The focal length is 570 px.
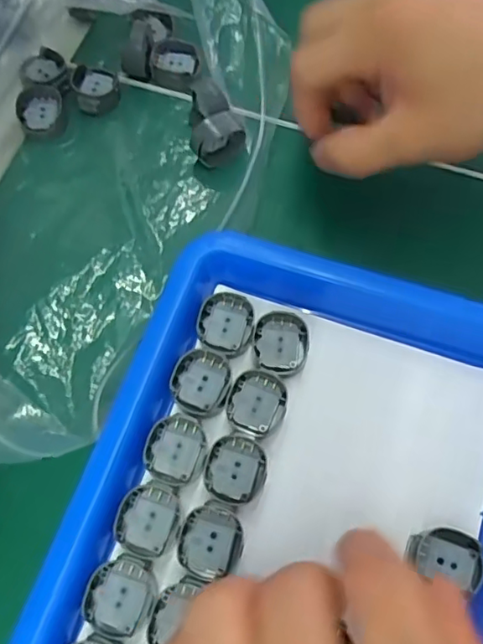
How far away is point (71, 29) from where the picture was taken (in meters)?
0.358

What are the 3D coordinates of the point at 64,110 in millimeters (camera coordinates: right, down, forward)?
(-100, -120, 326)

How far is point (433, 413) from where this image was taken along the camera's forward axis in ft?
0.824

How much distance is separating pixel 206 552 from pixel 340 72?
0.206m

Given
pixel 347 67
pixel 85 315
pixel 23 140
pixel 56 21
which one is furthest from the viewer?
pixel 56 21

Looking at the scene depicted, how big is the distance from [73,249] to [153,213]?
0.150 ft

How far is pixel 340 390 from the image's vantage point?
25.6 cm

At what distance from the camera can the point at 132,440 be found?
9.77 inches

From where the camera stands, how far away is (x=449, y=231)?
1.061ft

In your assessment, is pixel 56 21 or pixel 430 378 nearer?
pixel 430 378

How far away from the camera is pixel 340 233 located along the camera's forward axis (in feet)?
1.103

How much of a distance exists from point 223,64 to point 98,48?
0.101 m

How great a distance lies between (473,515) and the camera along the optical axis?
23.3 cm

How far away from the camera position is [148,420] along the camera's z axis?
252mm

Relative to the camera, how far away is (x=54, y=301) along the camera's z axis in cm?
27.5

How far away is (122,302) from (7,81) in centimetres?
16.1

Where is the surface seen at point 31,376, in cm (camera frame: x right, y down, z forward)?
(-9.5, 2.5, 25.9)

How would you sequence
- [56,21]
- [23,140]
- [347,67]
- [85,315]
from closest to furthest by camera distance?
[347,67] < [85,315] < [23,140] < [56,21]

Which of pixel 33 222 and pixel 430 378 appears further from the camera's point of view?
pixel 33 222

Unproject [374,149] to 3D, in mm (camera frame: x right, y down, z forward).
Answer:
(58, -76, 250)

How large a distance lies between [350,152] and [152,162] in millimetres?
115

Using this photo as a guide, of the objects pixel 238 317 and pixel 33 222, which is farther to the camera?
pixel 33 222
